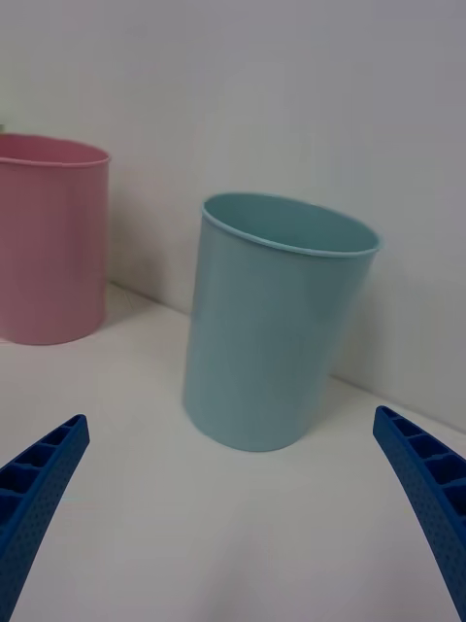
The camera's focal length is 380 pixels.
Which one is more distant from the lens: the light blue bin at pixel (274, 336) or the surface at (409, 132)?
surface at (409, 132)
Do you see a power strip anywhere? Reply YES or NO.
NO.
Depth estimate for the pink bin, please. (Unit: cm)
42.3
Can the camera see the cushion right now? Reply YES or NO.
NO.
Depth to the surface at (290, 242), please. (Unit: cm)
43.0
